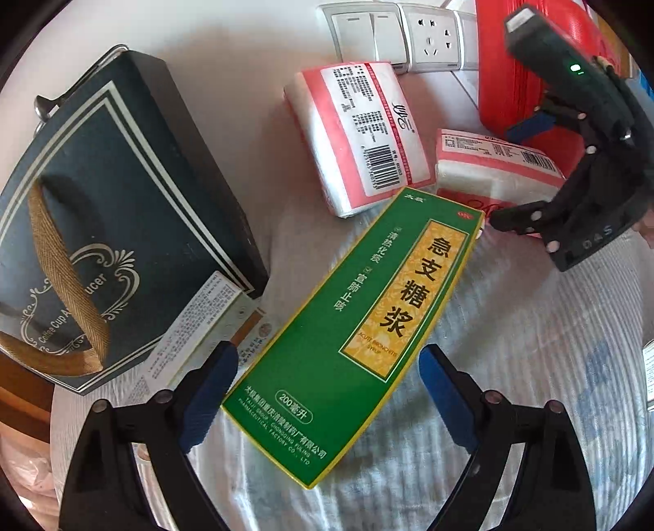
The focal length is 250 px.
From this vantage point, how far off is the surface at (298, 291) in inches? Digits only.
6.9
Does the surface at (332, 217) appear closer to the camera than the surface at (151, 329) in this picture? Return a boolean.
False
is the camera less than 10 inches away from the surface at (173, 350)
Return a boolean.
True
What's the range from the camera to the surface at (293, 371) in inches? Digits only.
3.6
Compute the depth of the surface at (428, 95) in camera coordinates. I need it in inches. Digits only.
8.3
